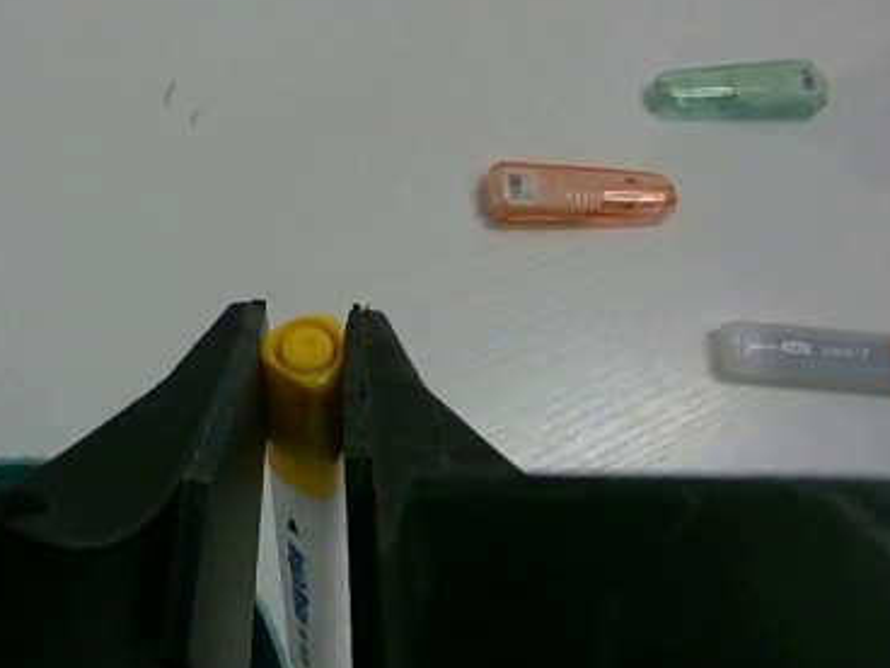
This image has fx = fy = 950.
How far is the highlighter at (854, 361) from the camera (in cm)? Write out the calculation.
Physical size ≈ 2.4 cm
Edge pixels: (852, 391), (857, 333)
Size in the image = sqrt((857 - 852)^2 + (391 - 333)^2) = 58 px
Depth = focal length * physical size / size in the image = 950 * 2.4 / 58 = 39.3 cm
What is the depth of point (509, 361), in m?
0.39
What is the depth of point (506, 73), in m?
0.45
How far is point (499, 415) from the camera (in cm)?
37.4
